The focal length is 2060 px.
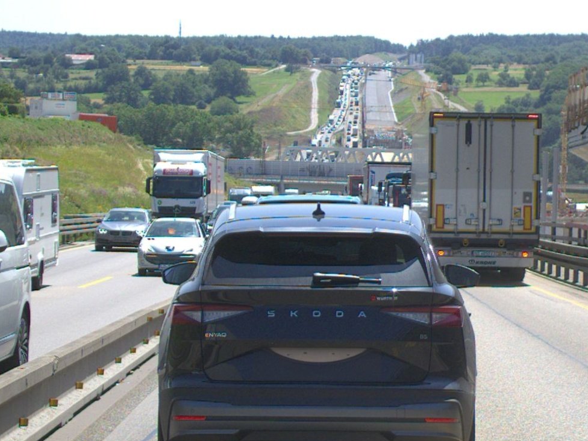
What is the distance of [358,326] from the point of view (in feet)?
35.4

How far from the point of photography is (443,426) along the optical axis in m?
10.8

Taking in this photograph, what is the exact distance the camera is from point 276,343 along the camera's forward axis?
35.6 ft

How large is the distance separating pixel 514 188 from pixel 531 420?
32013mm

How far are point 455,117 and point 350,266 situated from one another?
3682 centimetres

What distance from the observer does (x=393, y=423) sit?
1079 centimetres

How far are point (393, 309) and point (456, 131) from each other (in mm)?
36660

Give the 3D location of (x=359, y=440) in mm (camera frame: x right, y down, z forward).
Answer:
(340, 1138, 10717)

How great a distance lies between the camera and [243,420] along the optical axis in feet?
35.5

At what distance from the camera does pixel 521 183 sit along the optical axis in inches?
1869

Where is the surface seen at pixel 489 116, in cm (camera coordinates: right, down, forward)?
(448, -237, 4724)

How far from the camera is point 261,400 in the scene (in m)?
10.8

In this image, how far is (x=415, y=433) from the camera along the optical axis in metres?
10.8

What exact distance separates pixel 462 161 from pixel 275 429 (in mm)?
36998

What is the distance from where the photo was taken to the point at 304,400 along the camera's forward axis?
10.8 metres

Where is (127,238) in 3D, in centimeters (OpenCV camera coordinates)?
(-565, 62, 7033)

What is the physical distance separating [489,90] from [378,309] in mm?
36966

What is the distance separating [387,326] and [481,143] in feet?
121
